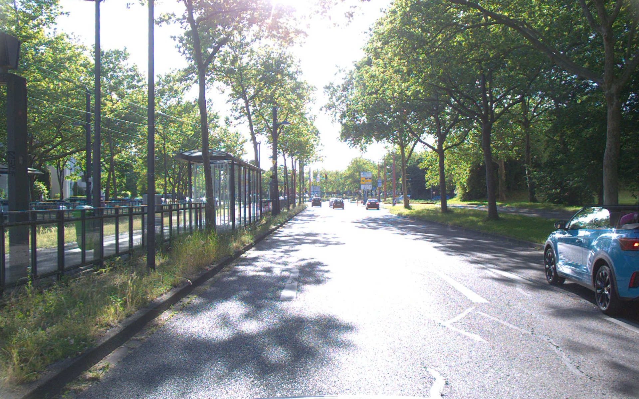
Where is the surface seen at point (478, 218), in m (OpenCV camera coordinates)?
(8.20, 1.15, 28.70)

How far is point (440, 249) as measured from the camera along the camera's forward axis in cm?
1601

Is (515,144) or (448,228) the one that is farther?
(515,144)

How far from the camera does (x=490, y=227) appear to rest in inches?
917

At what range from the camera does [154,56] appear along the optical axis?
30.3 feet

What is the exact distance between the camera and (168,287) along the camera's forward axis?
308 inches

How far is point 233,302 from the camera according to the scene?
7.74 metres

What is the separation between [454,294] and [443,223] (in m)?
22.5

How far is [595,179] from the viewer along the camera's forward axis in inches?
1328

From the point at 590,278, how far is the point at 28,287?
25.4 ft

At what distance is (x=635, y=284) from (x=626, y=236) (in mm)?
636

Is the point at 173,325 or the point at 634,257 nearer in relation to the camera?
the point at 173,325

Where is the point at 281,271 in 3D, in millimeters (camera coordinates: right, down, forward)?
(-887, 1478, 11002)

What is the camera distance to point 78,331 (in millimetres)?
5204

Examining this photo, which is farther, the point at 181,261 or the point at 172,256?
the point at 172,256

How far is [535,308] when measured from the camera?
769 cm

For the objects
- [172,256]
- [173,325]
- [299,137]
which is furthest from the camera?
[299,137]

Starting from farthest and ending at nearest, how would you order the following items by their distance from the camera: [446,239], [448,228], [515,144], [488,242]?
[515,144]
[448,228]
[446,239]
[488,242]

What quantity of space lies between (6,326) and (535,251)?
44.2 ft

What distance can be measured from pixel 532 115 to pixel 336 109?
69.5 feet

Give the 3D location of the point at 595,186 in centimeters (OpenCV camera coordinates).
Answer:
(2091, -73, 4149)

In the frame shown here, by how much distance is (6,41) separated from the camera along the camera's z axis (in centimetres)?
707

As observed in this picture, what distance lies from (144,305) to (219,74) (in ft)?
70.7
